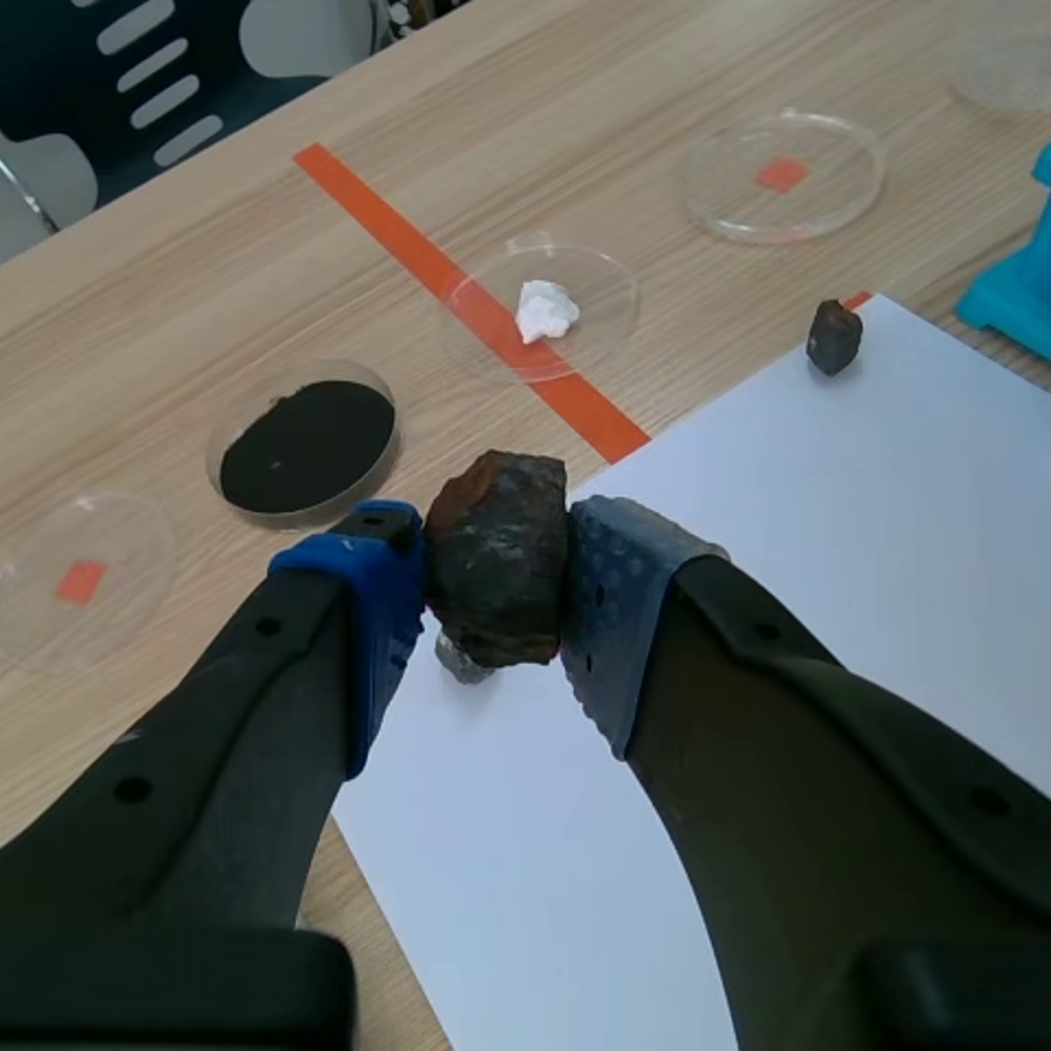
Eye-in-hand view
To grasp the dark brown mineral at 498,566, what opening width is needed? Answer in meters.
The true width of the dark brown mineral at 498,566 is 0.023 meters.
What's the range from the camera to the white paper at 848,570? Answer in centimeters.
The white paper at 848,570 appears at a camera distance of 29.0 centimeters.
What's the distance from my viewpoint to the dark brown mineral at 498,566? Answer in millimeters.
The depth of the dark brown mineral at 498,566 is 135 millimeters.
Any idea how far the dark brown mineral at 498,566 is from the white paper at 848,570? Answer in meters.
From the dark brown mineral at 498,566 to the white paper at 848,570 it is 0.205 meters.
